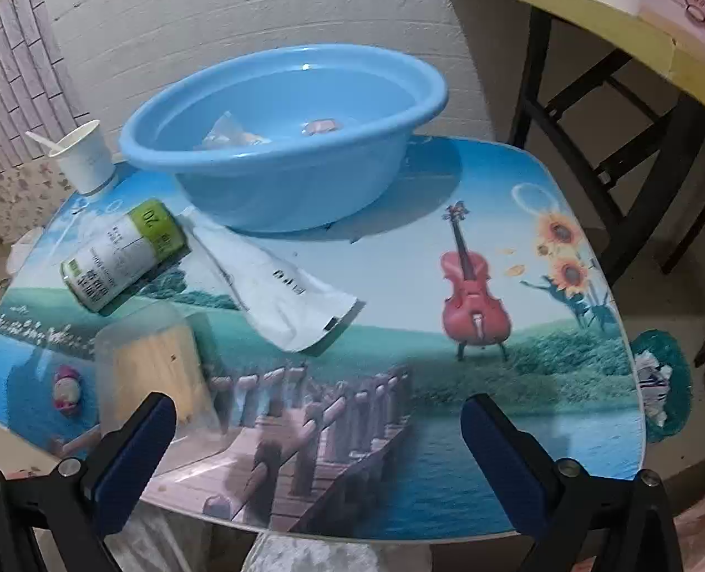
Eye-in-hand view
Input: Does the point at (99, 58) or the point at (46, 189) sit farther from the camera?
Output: The point at (46, 189), I'd say.
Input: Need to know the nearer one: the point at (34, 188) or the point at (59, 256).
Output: That's the point at (59, 256).
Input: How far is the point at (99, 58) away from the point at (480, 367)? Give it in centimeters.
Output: About 95.0cm.
